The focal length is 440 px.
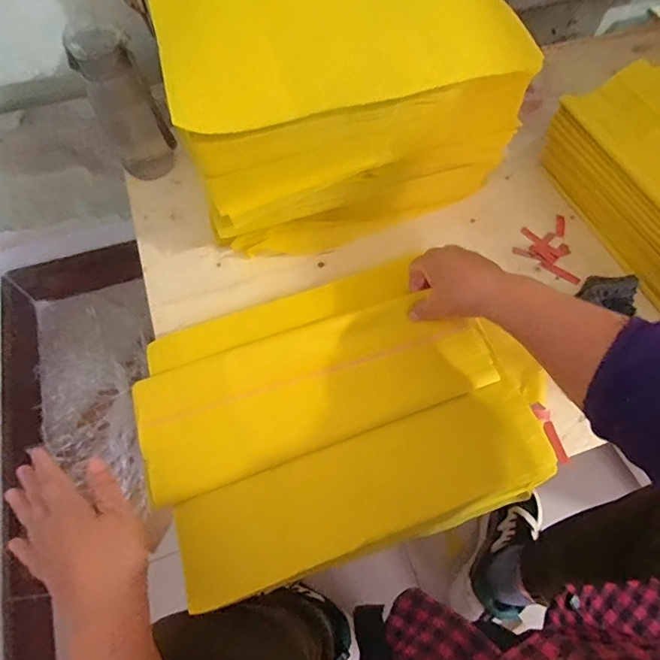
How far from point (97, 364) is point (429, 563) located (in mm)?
760

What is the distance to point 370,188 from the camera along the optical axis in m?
0.532

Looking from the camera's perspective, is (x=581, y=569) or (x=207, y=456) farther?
(x=581, y=569)

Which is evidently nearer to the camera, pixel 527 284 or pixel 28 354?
pixel 527 284

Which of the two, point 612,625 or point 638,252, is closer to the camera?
point 612,625

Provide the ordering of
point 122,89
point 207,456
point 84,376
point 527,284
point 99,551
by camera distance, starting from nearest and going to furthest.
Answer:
point 99,551 < point 527,284 < point 207,456 < point 122,89 < point 84,376

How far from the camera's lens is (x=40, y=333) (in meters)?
0.975

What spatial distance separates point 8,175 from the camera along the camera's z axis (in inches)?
29.94

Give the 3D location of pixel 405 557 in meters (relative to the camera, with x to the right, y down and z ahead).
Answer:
(0.134, 0.404, 0.786)

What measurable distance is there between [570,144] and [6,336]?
1020mm

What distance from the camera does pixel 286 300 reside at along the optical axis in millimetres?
517

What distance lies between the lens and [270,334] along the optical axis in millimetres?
496

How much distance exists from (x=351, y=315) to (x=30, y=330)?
810mm

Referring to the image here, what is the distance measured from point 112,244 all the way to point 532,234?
81.3cm

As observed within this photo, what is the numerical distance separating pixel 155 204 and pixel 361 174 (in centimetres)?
29.5

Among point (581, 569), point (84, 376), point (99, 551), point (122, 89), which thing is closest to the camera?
point (99, 551)

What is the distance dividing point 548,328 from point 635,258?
0.975 feet

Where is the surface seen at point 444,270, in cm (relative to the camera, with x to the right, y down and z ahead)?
(11.2, -5.8, 43.0)

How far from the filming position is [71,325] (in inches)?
38.26

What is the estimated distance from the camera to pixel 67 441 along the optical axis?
890mm

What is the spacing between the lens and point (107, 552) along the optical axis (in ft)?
1.055

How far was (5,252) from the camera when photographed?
87.7cm

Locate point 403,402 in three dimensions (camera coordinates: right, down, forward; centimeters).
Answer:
(7.8, 7.7, 46.9)
